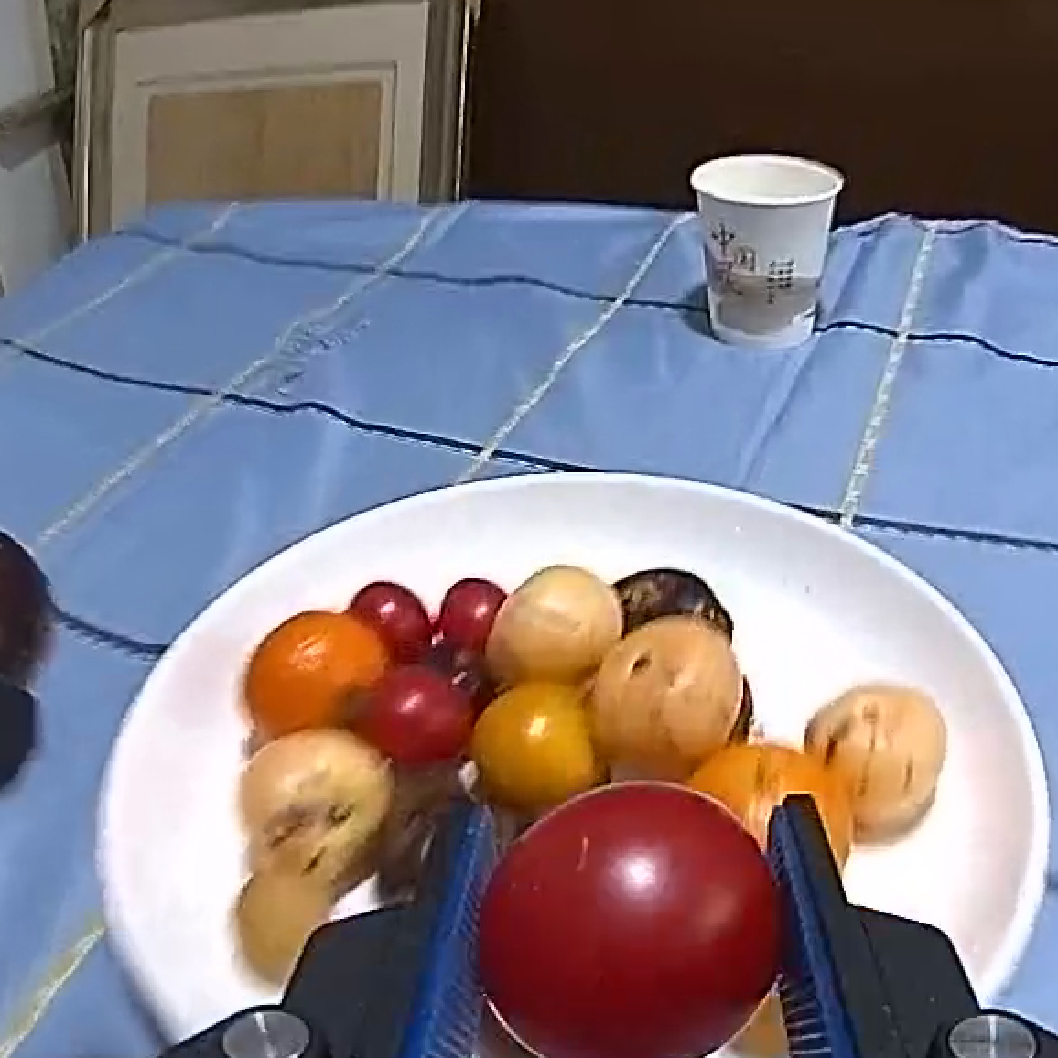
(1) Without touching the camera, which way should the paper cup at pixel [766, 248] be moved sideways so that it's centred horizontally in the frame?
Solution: Left.
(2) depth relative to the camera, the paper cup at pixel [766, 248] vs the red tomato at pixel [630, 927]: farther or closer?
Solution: Farther.
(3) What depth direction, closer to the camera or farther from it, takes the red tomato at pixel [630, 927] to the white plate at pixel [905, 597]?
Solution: Farther.
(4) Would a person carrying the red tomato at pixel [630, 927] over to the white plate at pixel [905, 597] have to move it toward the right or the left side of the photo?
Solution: Right.
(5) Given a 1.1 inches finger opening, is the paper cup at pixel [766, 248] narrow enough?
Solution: Nope.
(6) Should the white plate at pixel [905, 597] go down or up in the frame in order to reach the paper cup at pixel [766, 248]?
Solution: Up.
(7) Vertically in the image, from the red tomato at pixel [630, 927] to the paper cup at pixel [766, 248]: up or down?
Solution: Up.
